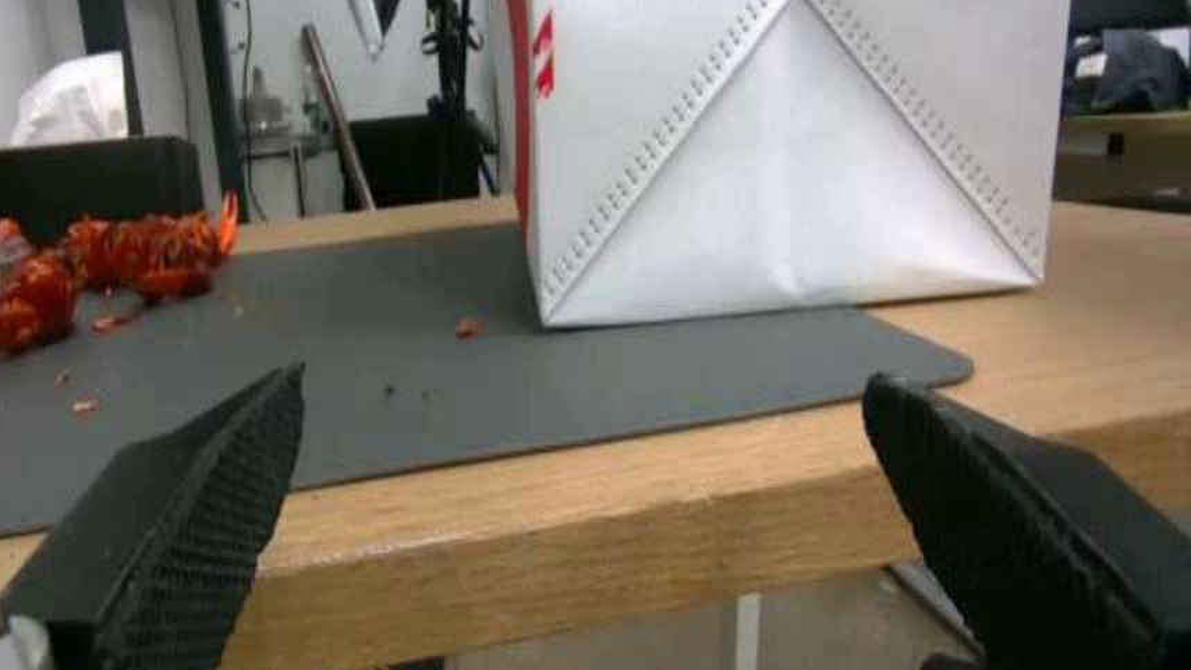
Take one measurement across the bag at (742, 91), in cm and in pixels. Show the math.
Actual size ≈ 19.8 cm
Endpoints: (527, 91), (1060, 91)
Apparent size = 1060 − 527 = 533 px
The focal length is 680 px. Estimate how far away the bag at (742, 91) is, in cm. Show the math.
Distance = focal length × actual size / apparent size = 680 × 19.8 / 533 = 25.3 cm
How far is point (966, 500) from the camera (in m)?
0.093
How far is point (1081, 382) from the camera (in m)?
0.188
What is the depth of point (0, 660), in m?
0.063
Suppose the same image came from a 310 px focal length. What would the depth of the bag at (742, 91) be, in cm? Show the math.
Distance = focal length × actual size / apparent size = 310 × 19.8 / 533 = 11.5 cm
